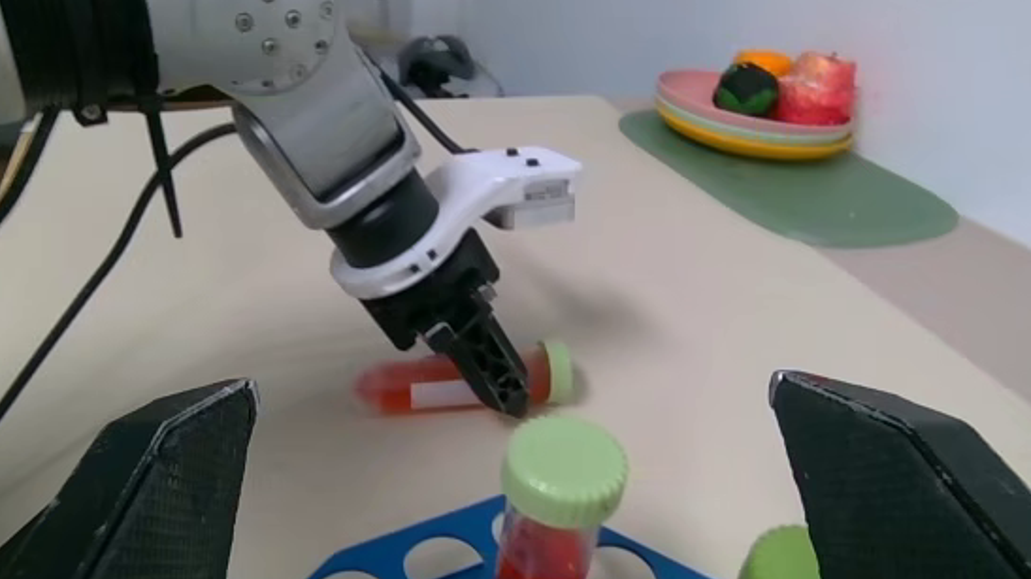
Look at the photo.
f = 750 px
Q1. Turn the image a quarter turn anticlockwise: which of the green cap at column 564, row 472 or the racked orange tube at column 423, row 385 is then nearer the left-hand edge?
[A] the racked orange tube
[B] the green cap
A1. A

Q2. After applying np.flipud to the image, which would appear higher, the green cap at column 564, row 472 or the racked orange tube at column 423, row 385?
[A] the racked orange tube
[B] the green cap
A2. B

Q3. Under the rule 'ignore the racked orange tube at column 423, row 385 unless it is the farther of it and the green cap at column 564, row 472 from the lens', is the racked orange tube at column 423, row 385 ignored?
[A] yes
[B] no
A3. B

